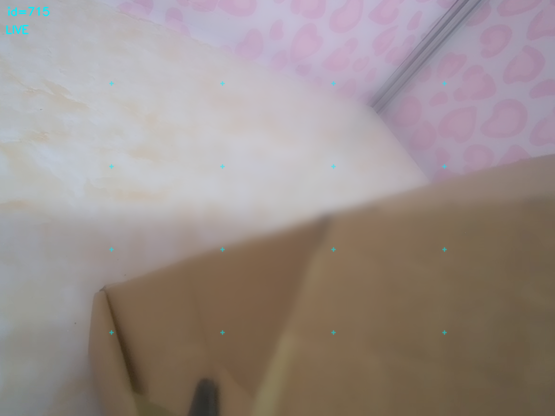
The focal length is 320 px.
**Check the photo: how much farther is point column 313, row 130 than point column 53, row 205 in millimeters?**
367 mm.

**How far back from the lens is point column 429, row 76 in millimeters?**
847 mm.

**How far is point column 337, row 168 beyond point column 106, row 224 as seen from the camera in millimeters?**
309 mm.

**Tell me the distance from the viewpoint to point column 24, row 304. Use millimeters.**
169 mm.

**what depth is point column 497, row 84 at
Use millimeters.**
752 mm.

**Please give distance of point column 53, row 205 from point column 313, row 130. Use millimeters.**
449 mm.

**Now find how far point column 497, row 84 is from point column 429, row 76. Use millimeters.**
141 mm.

